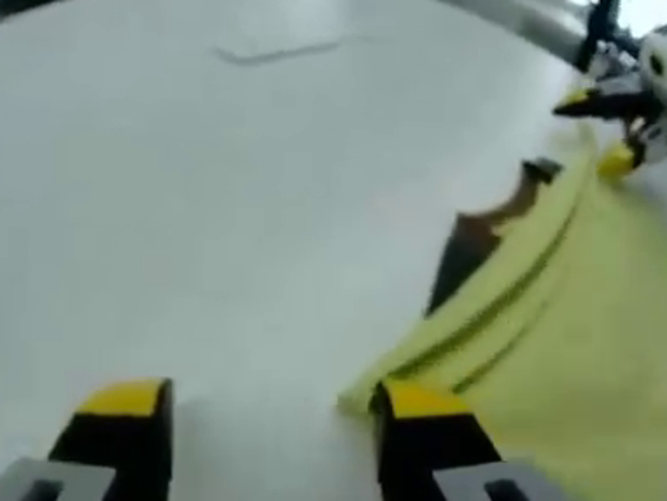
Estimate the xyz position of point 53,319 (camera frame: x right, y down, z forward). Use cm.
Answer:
(-12.5, 3.4, 13.2)

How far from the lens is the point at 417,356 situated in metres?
0.140

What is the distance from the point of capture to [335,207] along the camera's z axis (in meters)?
0.211

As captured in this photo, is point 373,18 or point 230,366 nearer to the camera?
point 230,366

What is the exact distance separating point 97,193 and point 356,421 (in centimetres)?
18.6

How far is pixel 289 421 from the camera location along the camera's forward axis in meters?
0.132

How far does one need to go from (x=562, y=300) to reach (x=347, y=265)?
0.131m

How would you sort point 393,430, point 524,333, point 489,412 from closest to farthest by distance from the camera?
point 393,430, point 489,412, point 524,333

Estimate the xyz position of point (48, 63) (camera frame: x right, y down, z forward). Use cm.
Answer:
(-31.7, -21.2, 29.0)

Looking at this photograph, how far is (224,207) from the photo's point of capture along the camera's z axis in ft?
0.645

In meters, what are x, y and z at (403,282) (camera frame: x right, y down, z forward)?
(0.036, 0.016, 0.186)

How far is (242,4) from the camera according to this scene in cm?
48.4

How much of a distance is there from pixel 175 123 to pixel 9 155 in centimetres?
13.6

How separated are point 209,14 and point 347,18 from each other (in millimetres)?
209

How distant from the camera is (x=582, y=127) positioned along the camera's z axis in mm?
400

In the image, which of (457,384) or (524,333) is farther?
(524,333)

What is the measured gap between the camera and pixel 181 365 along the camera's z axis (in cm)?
13.7

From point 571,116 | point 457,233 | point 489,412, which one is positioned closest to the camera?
point 489,412

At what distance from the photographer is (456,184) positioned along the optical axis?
0.815 feet

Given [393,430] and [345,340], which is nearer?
[393,430]

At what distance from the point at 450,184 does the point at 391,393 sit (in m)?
0.180

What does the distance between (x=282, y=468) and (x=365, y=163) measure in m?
0.190

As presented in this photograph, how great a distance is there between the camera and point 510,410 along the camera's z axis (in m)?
0.139
